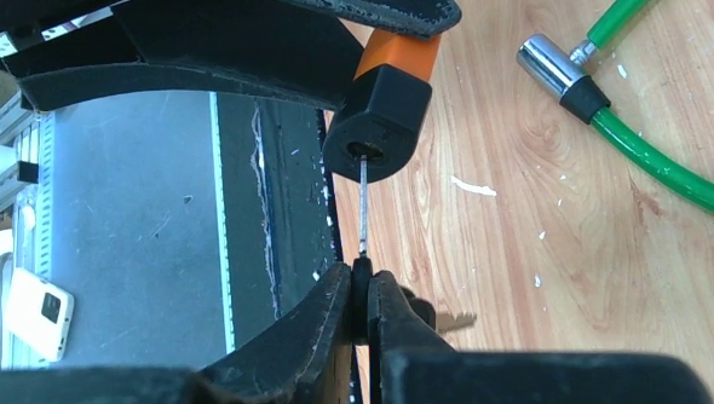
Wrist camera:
Give me the depth of point (650, 196). Report lengths in cm. 26.1 centimetres
Please tell me the depth of point (116, 313) as seen from the camera. Report lengths in cm. 55.9 centimetres
distance camera point (453, 109)
Report lengths in cm. 34.4 centimetres
Could you estimate how far point (518, 168) is from the camera? Report lengths in cm. 30.9 centimetres
For point (10, 229) and point (679, 139), whose distance to the camera is larger? Point (10, 229)
